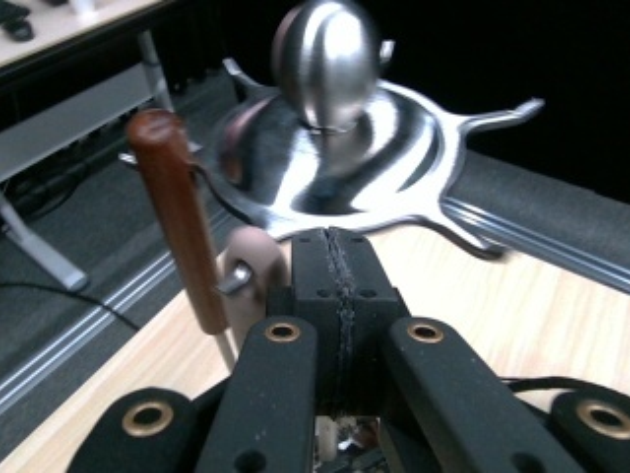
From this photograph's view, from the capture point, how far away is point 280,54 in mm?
118

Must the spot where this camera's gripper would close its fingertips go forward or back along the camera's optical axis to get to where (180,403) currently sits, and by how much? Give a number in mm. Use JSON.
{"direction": "back", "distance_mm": 55}

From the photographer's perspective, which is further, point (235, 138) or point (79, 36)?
point (79, 36)

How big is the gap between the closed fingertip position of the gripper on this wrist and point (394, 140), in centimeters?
4.7

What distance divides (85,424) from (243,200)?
46.2cm

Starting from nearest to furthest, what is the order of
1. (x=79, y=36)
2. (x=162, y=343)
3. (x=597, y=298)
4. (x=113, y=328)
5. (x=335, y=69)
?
(x=335, y=69) < (x=162, y=343) < (x=597, y=298) < (x=79, y=36) < (x=113, y=328)

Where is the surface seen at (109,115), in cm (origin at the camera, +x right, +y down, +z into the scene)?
(-84.5, -49.7, 169.9)

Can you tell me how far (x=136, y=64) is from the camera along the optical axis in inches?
68.38

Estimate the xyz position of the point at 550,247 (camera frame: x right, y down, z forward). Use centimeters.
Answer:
(77.8, 3.6, 146.1)

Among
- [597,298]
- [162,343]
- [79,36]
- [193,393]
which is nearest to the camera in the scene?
[193,393]

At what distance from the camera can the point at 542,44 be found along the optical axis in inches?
48.43

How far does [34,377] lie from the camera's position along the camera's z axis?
121.0 centimetres

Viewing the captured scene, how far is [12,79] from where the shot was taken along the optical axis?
92.3 centimetres

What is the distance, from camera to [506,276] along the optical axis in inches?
23.13

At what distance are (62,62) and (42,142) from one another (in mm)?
652

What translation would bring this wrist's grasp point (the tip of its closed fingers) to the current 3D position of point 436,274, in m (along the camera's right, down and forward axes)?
(0.161, 0.045, 0.477)

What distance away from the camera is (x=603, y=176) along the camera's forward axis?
136.5cm

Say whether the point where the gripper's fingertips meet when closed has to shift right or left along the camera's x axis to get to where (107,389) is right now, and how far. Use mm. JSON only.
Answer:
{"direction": "left", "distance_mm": 247}

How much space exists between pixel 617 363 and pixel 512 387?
12.7 centimetres

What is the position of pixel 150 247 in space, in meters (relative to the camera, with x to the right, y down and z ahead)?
(-0.611, 0.040, 1.549)

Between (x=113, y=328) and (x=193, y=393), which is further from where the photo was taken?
(x=113, y=328)

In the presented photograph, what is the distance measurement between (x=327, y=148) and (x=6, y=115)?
70.08 inches

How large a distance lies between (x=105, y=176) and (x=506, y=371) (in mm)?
1803

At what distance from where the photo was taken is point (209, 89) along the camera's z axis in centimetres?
231.5

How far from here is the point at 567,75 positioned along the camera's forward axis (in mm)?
1241

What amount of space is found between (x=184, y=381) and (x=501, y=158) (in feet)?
4.588

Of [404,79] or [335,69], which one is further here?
[404,79]
